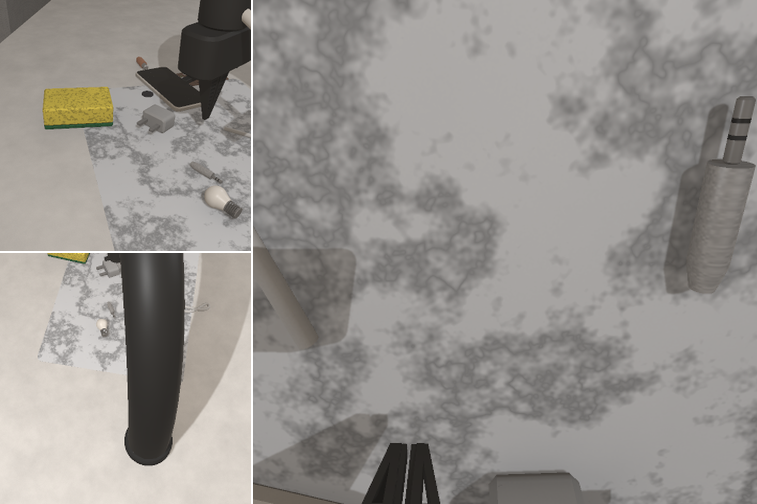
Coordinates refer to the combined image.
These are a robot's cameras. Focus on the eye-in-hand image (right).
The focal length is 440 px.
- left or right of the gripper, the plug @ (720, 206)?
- Hmm, right.
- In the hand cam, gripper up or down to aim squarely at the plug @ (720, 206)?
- Nudge it up.
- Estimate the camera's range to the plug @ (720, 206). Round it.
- Depth: 10 centimetres.
